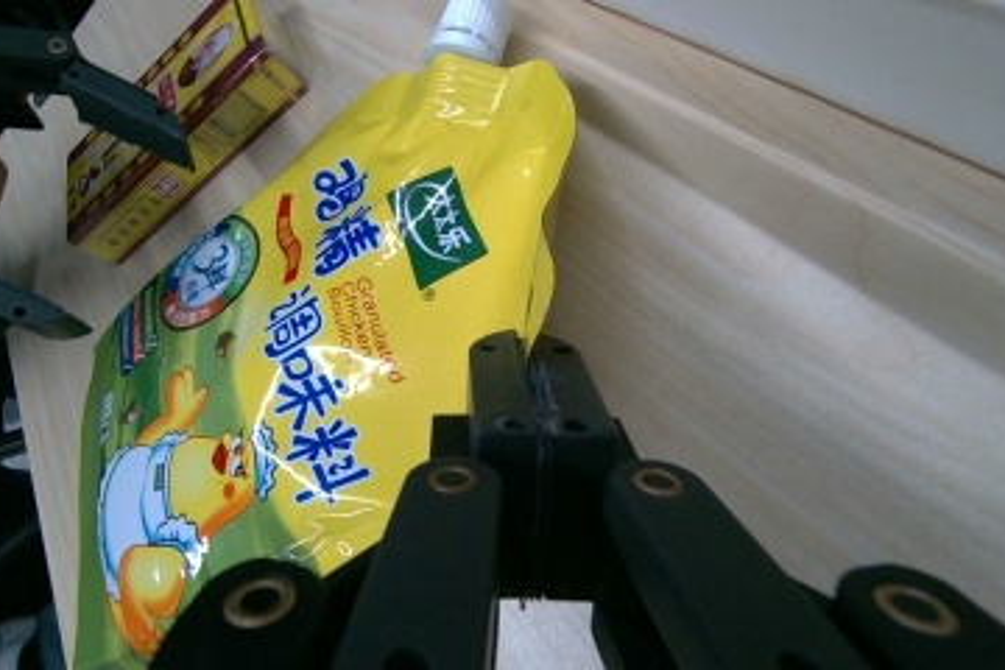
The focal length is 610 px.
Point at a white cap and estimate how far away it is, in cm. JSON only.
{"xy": [473, 32], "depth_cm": 17.3}
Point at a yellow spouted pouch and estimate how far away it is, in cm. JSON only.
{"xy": [277, 372], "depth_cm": 16.0}
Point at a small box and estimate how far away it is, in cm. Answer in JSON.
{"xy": [221, 76], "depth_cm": 22.7}
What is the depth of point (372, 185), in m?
0.173
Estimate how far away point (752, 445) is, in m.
0.116
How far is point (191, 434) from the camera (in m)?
0.169
